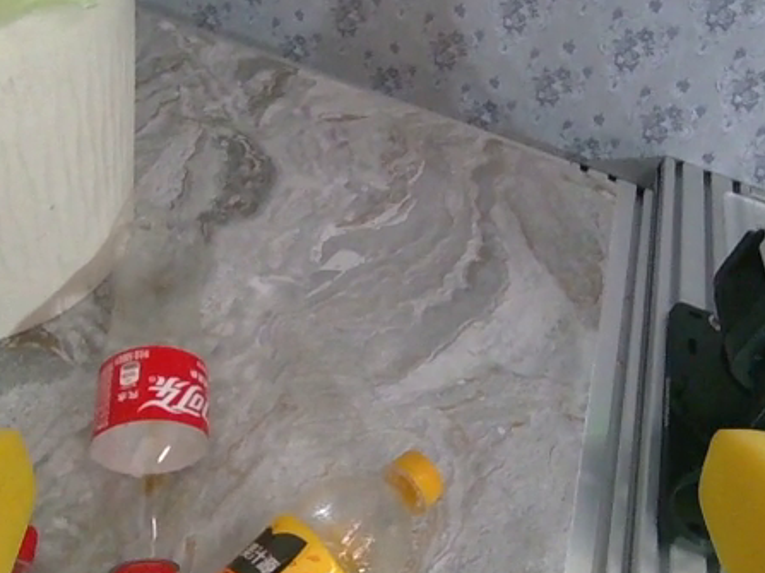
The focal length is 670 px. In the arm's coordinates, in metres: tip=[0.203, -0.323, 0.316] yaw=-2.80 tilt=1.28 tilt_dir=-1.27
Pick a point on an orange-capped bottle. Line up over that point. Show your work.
Orange-capped bottle: pixel (314, 558)
Where the gripper would land: below the picture
Offset right in the picture ≈ 0.011 m
Offset up in the picture ≈ 0.075 m
Picture right, in the arm's axes = (cos(yaw), sin(yaw)) = (cos(-2.80), sin(-2.80)) = (-0.942, -0.335)
Picture up, in the arm's axes = (-sin(yaw), cos(yaw)) = (0.335, -0.942)
Move = offset right * picture right + offset up * picture up = 0.011 * (-0.942, -0.335) + 0.075 * (0.335, -0.942) = (0.015, -0.074) m
New position = tip + move = (0.203, -0.323) + (0.015, -0.074) = (0.218, -0.397) m
Length of the move = sqrt(0.015^2 + (-0.074)^2) = 0.076 m
Lined up already (within 0.02 m)? 0.076 >= 0.02, so no
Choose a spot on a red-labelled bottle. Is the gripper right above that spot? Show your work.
Red-labelled bottle: pixel (151, 404)
Where the gripper would land: below the picture
Offset right in the picture ≈ -0.077 m
Offset up in the picture ≈ 0.144 m
Picture right, in the arm's axes = (cos(yaw), sin(yaw)) = (cos(-2.80), sin(-2.80)) = (-0.942, -0.335)
Picture up, in the arm's axes = (-sin(yaw), cos(yaw)) = (0.335, -0.942)
Move = offset right * picture right + offset up * picture up = -0.077 * (-0.942, -0.335) + 0.144 * (0.335, -0.942) = (0.121, -0.110) m
New position = tip + move = (0.203, -0.323) + (0.121, -0.110) = (0.324, -0.433) m
Length of the move = sqrt(0.121^2 + (-0.110)^2) = 0.164 m
Lined up (within 0.02 m)? 0.164 >= 0.02, so no
